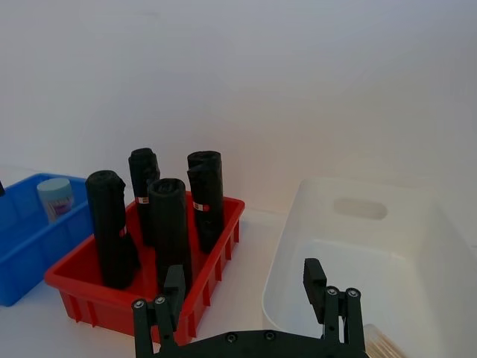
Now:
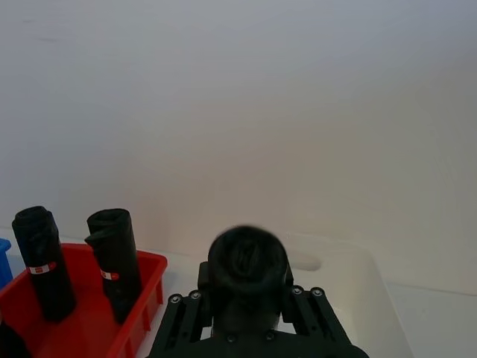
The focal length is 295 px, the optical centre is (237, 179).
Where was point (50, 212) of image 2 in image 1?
[154, 154]
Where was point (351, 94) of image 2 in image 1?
[424, 51]
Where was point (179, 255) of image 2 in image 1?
[248, 209]
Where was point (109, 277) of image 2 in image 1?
[201, 208]
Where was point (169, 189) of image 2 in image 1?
[244, 146]
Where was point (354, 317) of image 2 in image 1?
[418, 261]
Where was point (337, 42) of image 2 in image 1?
[413, 0]
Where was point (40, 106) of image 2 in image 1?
[138, 73]
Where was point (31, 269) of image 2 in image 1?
[139, 199]
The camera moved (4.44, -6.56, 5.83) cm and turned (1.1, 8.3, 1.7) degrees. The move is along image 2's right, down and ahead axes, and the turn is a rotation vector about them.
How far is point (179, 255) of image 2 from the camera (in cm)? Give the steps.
Same point in image 1: (248, 209)
Lens distortion: small
Corrected for the turn = (248, 209) rotated by (-1.1, -8.3, -1.7) degrees = (206, 215)
Disparity in y = 215 - 255 = -40 px
Pixels from centre = 215 - 179 = 36 px
Depth = (focal length × move down - pixels from centre × move ahead) / disparity = (295 × (-6.56) - 36 × 5.83) / (-40) = (-1935.2 - 209.88) / (-40) = -2145.08 / (-40) = 53.6 cm
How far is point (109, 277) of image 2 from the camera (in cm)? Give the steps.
Same point in image 1: (201, 208)
Lens distortion: small
Corrected for the turn = (201, 208) rotated by (-1.1, -8.3, -1.7) degrees = (157, 216)
Disparity in y = 216 - 277 = -61 px
Pixels from centre = 216 - 179 = 37 px
Depth = (focal length × move down - pixels from centre × move ahead) / disparity = (295 × (-6.56) - 37 × 5.83) / (-61) = (-1935.2 - 215.71) / (-61) = -2150.91 / (-61) = 35.3 cm
